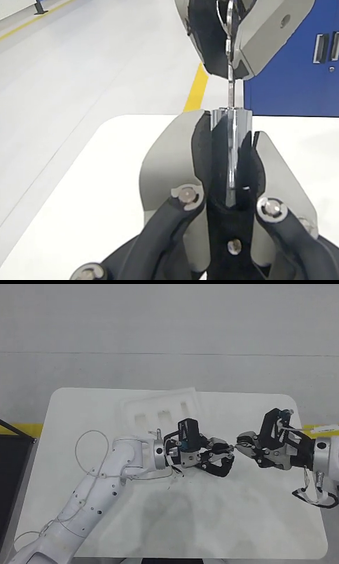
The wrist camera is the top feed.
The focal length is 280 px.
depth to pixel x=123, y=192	467 millimetres.
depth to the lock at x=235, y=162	113 millimetres.
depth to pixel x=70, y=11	4018 millimetres.
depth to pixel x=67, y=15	3851 millimetres.
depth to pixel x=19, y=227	1282 millimetres.
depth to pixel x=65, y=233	428 millimetres.
